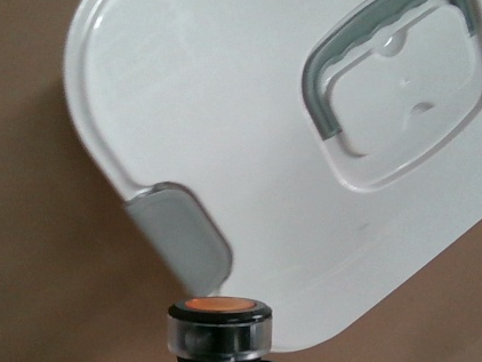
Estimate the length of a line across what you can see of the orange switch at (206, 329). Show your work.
True size ≈ 3.4 cm
Opposite edges: (168, 329), (271, 329)
Size in the image = 271 − 168 = 103 px
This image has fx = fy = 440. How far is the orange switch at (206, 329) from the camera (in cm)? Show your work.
Depth = focal length × true size / size in the image = 440 × 3.4 / 103 = 14.5 cm
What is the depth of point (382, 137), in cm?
25.7
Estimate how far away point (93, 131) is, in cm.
20.1
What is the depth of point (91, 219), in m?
0.357
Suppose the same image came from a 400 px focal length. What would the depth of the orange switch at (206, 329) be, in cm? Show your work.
Depth = focal length × true size / size in the image = 400 × 3.4 / 103 = 13.2 cm
